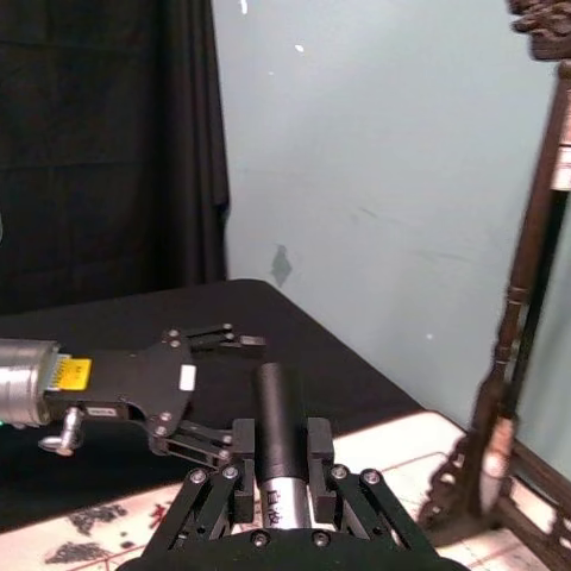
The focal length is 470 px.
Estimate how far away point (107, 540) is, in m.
0.348
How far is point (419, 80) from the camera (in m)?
0.451
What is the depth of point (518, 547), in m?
0.344
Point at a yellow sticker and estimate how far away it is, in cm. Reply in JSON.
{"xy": [77, 375], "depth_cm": 30.8}
